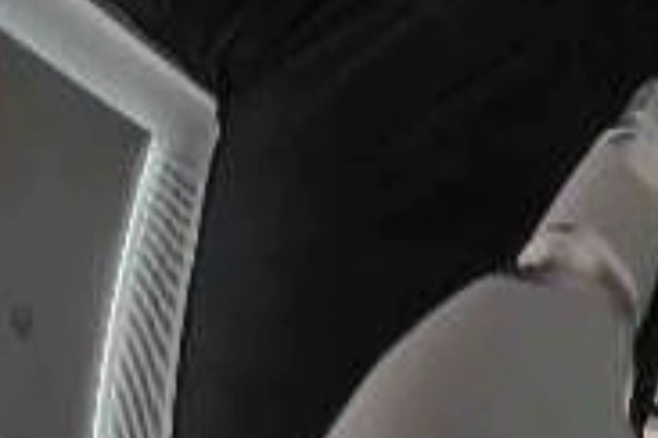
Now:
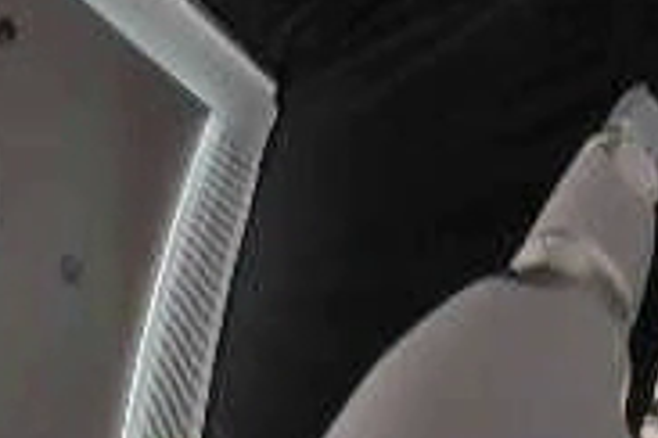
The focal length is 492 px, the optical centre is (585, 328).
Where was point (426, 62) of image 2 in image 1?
[365, 61]
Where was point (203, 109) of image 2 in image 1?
[144, 135]
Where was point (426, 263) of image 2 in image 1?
[377, 267]
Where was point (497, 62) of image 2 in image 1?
[437, 53]
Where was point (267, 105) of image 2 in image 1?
[209, 124]
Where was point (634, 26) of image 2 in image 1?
[574, 1]
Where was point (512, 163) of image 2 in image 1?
[457, 154]
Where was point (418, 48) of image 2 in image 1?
[358, 47]
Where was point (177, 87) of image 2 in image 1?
[116, 116]
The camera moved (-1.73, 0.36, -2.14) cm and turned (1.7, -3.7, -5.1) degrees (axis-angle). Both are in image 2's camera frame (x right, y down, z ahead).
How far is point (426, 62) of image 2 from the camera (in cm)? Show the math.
Match in image 1: (365, 61)
Lens distortion: too large to triangulate
Depth by eye ≈ 116.2 cm
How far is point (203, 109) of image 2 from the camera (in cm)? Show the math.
Match in image 1: (144, 135)
Lens distortion: too large to triangulate
Depth by eye ≈ 134.0 cm
